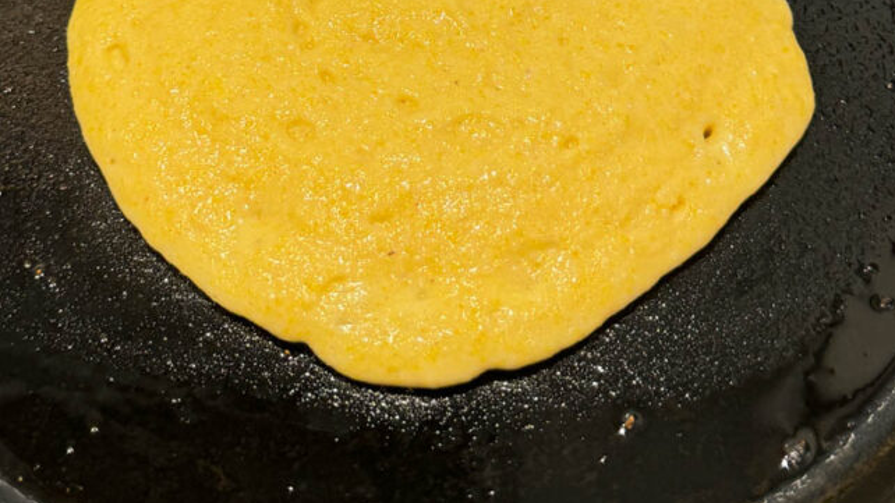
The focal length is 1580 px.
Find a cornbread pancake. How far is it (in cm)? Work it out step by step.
Position in the image: (434, 59)
Opposite edges: (74, 53), (805, 71)
Span in pixels = sqrt((805 - 74)**2 + (71 - 53)**2) = 731 px
Physical span ~ 15.0 cm
Depth = focal length * physical span / span in pixels = 1580 * 15.0 / 731 = 32.4 cm
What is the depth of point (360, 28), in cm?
32.6
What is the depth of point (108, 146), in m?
0.322
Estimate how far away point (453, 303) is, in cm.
30.3
